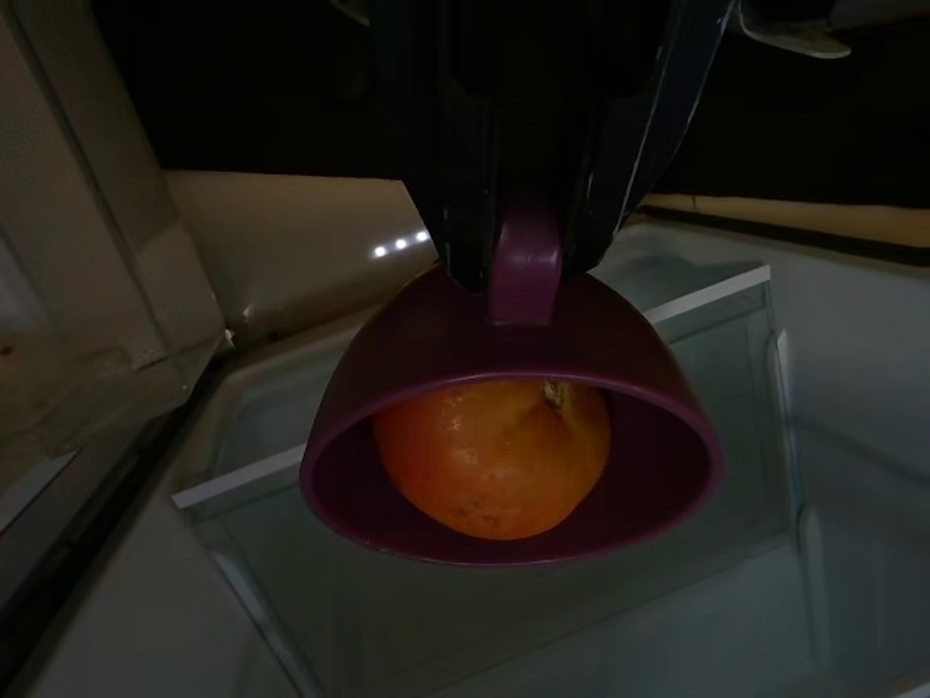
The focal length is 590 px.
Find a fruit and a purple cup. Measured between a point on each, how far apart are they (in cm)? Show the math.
Fruit: pixel (499, 458), depth ≈ 11.0 cm
Purple cup: pixel (438, 338), depth ≈ 9.0 cm
Difference in the image plane ≈ 2.5 cm
Depth difference = 11.0 - 9.0 = 2.0 cm
Straight-line distance = √(difference in the image plane² + depth difference²) = √(2.5² + 2.0²) = 3.2 cm
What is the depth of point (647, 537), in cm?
12.6
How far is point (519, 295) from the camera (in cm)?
8.2
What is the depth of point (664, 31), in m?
0.06
